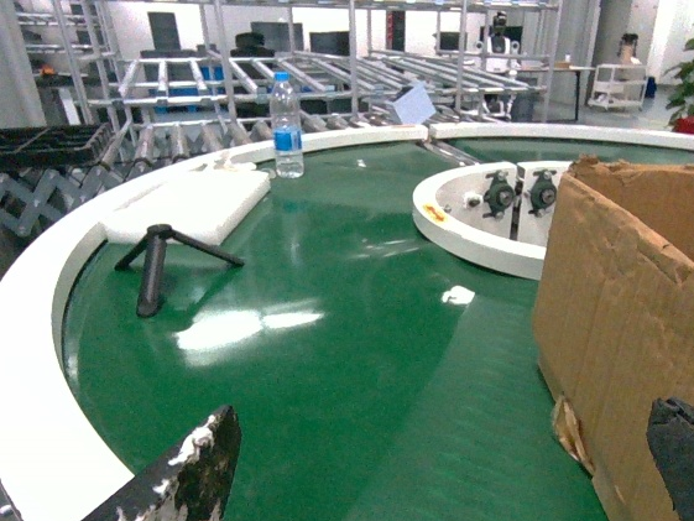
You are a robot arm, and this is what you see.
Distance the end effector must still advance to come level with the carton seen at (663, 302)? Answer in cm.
15.2 cm.

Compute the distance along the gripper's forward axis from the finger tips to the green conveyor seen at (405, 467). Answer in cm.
19.6 cm.

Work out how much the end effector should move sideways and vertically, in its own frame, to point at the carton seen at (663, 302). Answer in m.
0.127 m to the right and 0.061 m down.

